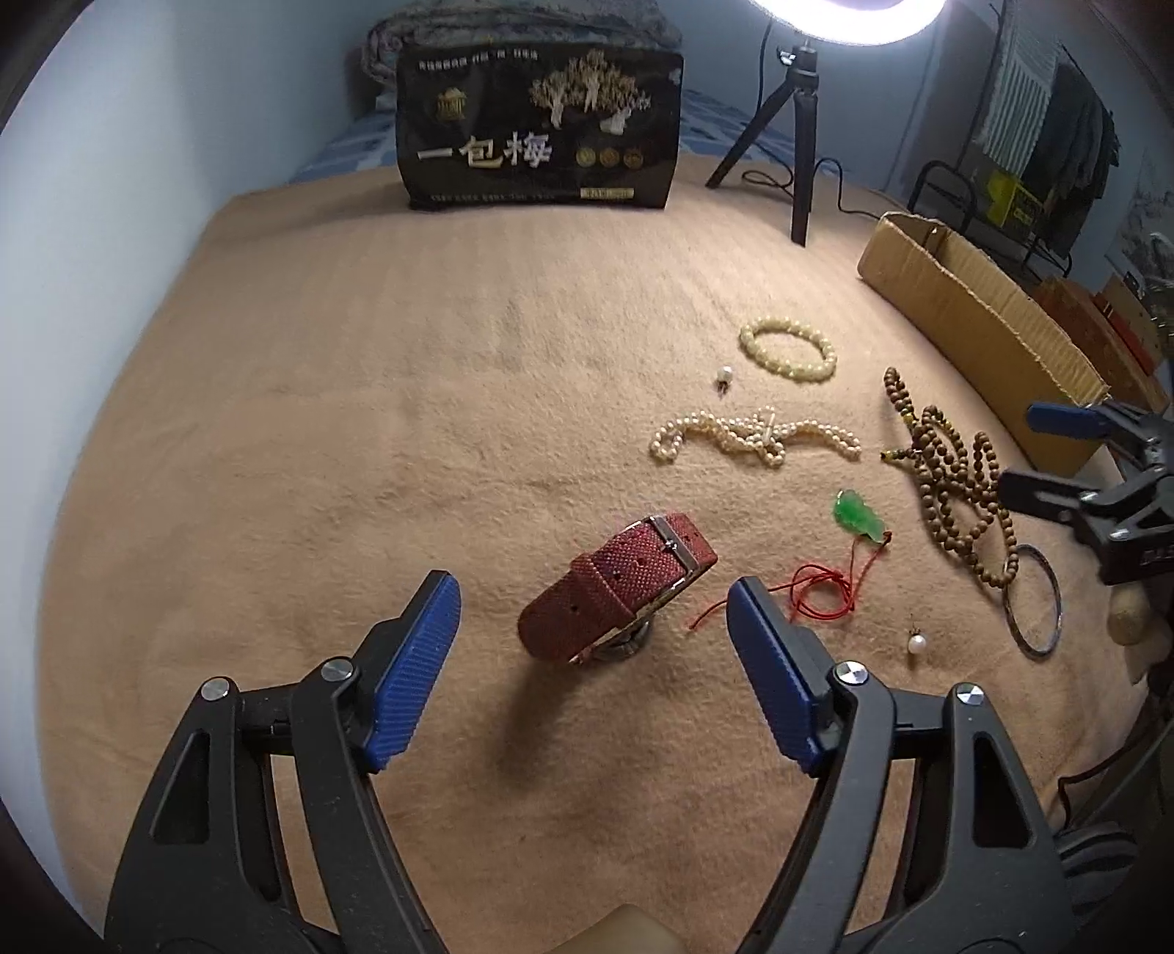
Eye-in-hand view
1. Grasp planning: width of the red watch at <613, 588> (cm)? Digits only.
2.3
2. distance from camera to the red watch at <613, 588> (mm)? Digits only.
105
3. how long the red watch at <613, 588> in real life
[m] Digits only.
0.056
